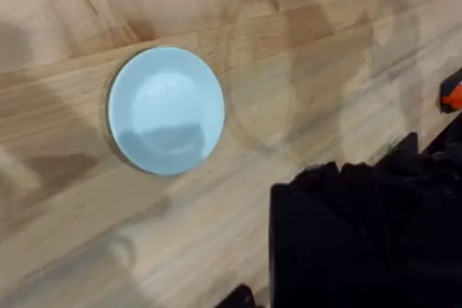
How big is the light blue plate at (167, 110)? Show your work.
Physical span ≈ 11.4 cm
Edges: (165, 47), (165, 175)
Span in pixels = 175 − 47 = 128 px
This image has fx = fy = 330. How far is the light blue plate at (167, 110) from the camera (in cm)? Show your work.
Distance = focal length × physical span / span in pixels = 330 × 11.4 / 128 = 29.4 cm
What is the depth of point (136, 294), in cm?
30.7
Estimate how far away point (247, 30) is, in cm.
36.4
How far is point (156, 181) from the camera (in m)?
0.309
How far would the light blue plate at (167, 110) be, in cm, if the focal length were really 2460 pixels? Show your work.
Distance = focal length × physical span / span in pixels = 2460 × 11.4 / 128 = 219.1 cm
